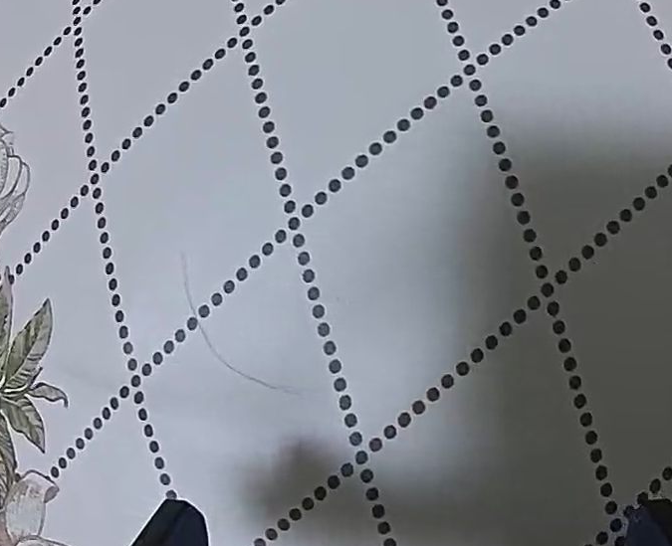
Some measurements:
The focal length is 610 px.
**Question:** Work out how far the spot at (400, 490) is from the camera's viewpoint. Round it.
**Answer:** around 16 centimetres

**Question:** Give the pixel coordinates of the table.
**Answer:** (309, 58)

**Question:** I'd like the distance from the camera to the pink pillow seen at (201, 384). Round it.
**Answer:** no pink pillow visible

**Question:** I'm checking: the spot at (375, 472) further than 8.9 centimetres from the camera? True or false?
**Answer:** true

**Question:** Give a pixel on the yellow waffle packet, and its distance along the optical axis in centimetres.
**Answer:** yellow waffle packet not found

